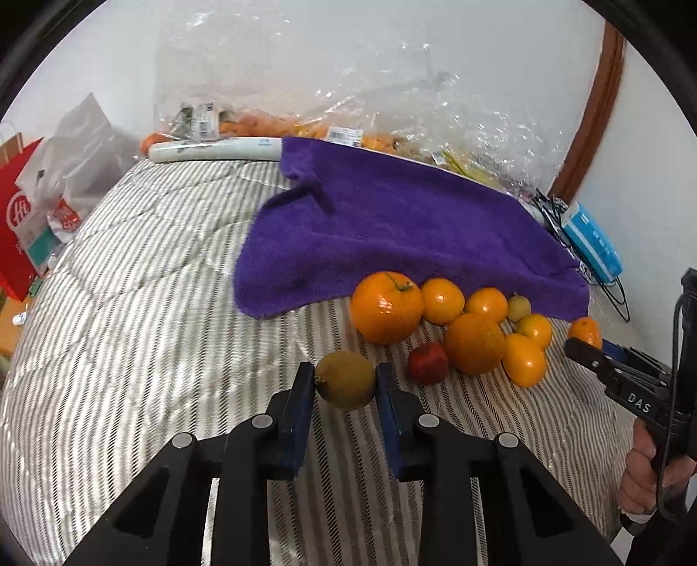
Q1. What distance separates the point at (x=511, y=242) from the camera?
A1. 29.8cm

Q2. Estimate depth: the point at (x=229, y=313).
A2. 15.5cm

Q3. Distance of the point at (x=557, y=398) from the lens?
A3. 15.8cm

Q4. The point at (x=401, y=519) — depth?
A4. 9.5cm

Q5. What's the distance from my viewpoint to the point at (x=140, y=447)?
A5. 9.0cm

